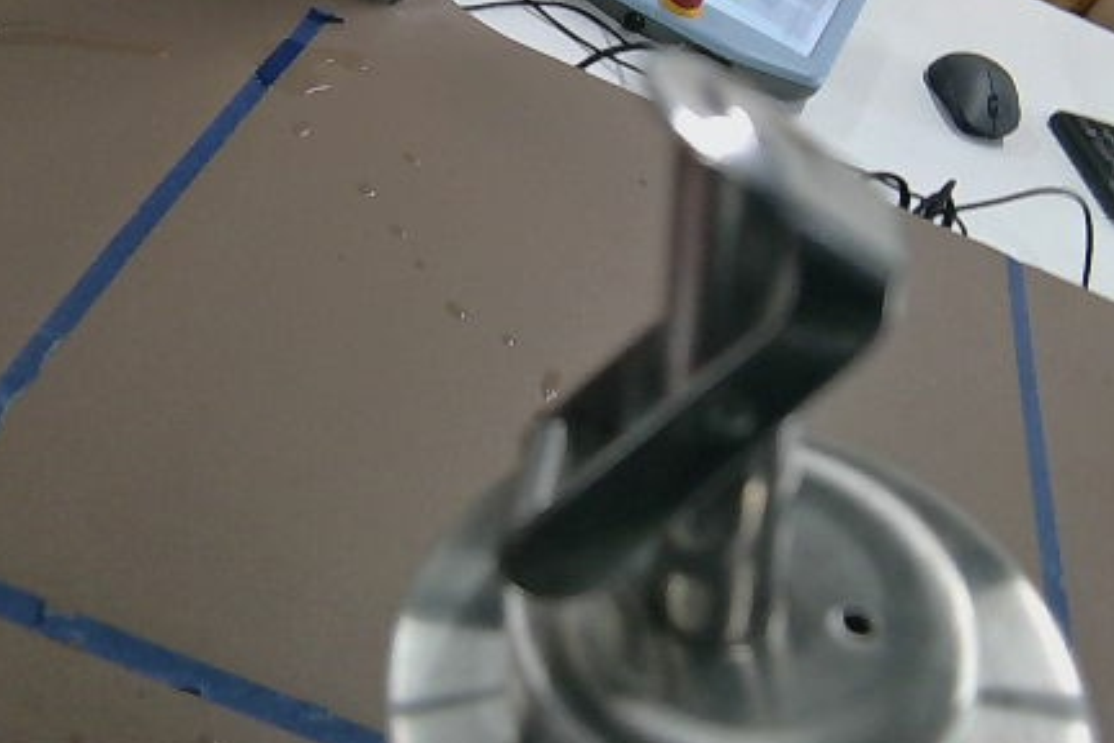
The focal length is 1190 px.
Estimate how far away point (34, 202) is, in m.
0.457
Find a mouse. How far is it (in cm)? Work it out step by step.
Pixel: (973, 89)
Endpoints: (944, 114), (1008, 74)
Apparent size = √((1008 − 944)² + (114 − 74)²) = 75 px
Actual size ≈ 6.8 cm
Depth = focal length × actual size ÷ apparent size = 1190 × 6.8 ÷ 75 = 107.9 cm
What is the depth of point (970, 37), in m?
1.150
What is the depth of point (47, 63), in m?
0.517
